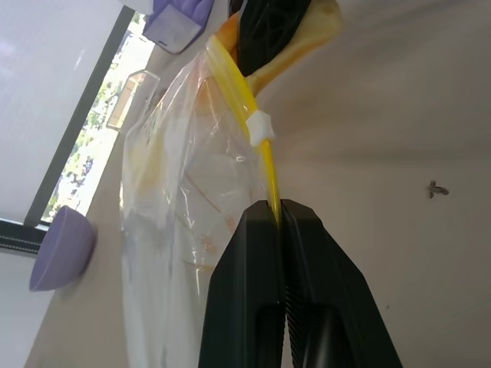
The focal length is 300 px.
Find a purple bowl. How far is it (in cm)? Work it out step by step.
Pixel: (67, 245)
Endpoints: (47, 289), (82, 215)
Span in pixels = sqrt((82 - 47)^2 + (289 - 215)^2) = 82 px
Real span ≈ 11.0 cm
Depth = focal length * real span / span in pixels = 300 * 11.0 / 82 = 40.2 cm
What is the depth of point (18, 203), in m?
0.710
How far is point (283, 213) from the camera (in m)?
0.084
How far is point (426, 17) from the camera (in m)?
0.147
